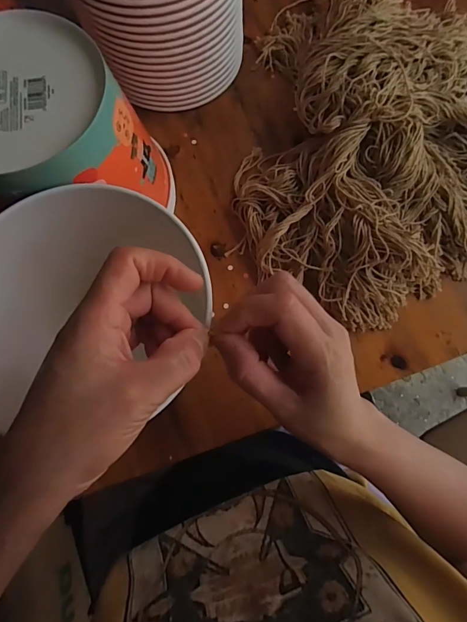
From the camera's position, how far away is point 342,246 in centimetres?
34.4

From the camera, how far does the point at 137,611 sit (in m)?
0.272

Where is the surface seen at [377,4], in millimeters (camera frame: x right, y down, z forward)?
(145, -308, 361)

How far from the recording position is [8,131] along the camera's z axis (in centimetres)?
26.0

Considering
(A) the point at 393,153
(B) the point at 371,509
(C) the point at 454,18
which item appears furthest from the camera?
(C) the point at 454,18

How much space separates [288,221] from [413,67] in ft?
0.673

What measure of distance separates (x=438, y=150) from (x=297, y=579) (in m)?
0.387

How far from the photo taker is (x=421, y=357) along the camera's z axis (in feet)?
1.148

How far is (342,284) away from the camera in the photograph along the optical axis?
0.349m

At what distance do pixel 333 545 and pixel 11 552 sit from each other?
218mm

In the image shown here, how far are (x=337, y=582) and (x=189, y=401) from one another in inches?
6.99

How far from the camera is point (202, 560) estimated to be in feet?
1.017

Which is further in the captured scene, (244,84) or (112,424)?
(244,84)

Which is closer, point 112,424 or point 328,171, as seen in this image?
point 112,424

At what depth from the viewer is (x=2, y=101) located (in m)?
0.265

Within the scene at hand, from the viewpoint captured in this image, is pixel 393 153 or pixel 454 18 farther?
pixel 454 18

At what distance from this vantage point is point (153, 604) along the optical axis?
0.892 feet

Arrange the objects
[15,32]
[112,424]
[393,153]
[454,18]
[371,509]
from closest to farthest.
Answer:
[112,424]
[15,32]
[371,509]
[393,153]
[454,18]

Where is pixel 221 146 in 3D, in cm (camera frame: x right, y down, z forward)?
(-1.1, -17.9, 40.7)

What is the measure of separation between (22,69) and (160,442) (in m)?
0.309

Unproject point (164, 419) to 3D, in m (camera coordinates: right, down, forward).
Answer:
(-0.061, 0.097, 0.358)

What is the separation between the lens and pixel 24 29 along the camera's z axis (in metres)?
0.263

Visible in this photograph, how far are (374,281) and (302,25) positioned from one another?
322mm
